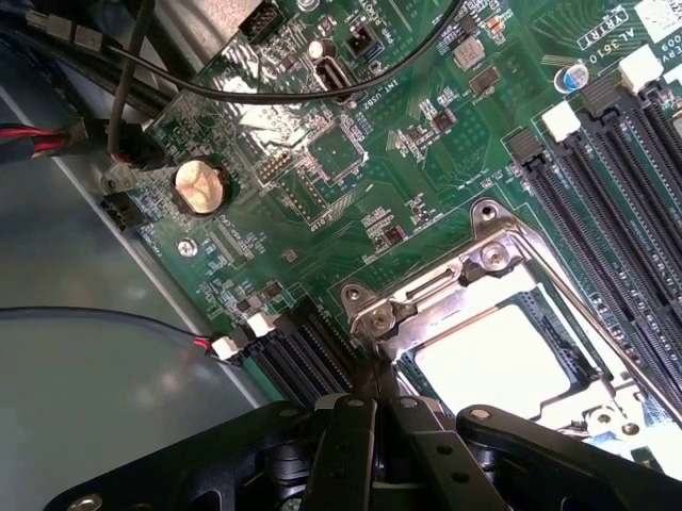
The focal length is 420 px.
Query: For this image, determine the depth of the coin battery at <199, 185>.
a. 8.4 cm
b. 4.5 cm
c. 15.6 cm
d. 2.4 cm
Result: c.
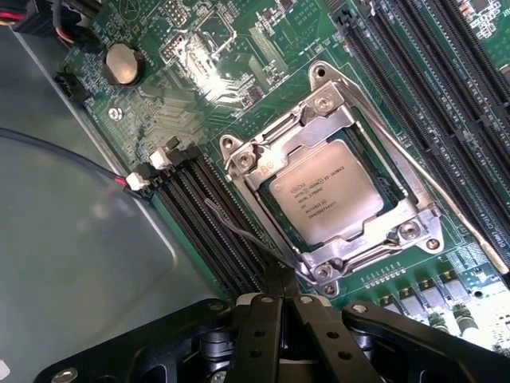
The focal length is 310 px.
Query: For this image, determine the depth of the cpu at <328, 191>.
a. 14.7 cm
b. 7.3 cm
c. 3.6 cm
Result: a.
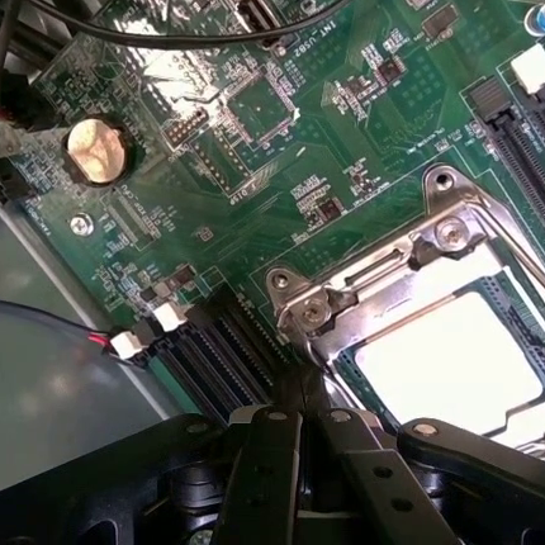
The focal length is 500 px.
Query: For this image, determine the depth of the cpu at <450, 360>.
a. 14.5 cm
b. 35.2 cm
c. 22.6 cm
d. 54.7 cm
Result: a.
